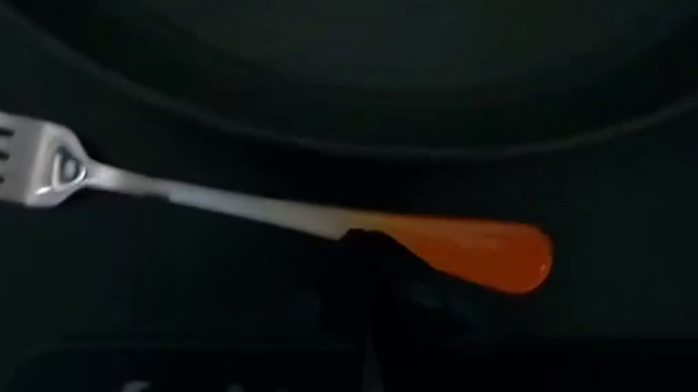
Horizontally, the gripper falls on this side of the metal shaft located at (302,215) in the photo: right
Direction to move the gripper sideways, away from the fork located at (235,203): right.
